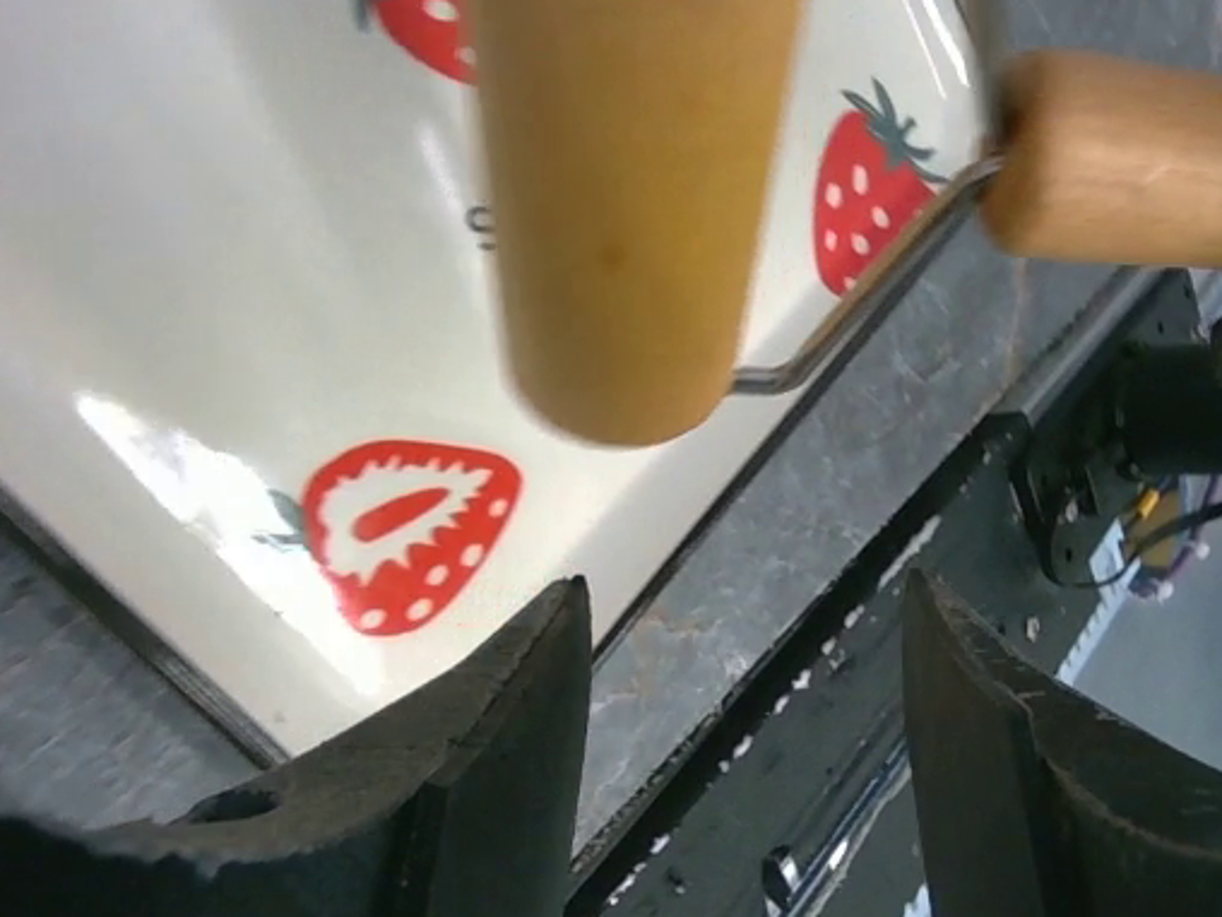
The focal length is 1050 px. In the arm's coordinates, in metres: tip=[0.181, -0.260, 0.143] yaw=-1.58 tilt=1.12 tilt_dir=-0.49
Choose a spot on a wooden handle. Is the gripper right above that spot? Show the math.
Wooden handle: at (1175, 167)
Going straight down, the gripper lands at: (361, 570)
Gap right in the image: about 0.031 m
Gap up in the image: about 0.058 m
Image right, in the arm's axes = (cos(yaw), sin(yaw)) = (cos(-1.58), sin(-1.58)) = (-0.009, -1.000)
Image up, in the arm's axes = (-sin(yaw), cos(yaw)) = (1.000, -0.009)
Move = gap right * image right + gap up * image up = 0.031 * (-0.009, -1.000) + 0.058 * (1.000, -0.009) = (0.058, -0.032) m
Goal = tip + move = (0.181, -0.260) + (0.058, -0.032) = (0.239, -0.292) m
Length of the move = sqrt(0.058^2 + (-0.032)^2) = 0.066 m
Lined up (within 0.02 m)? 0.066 >= 0.02, so no
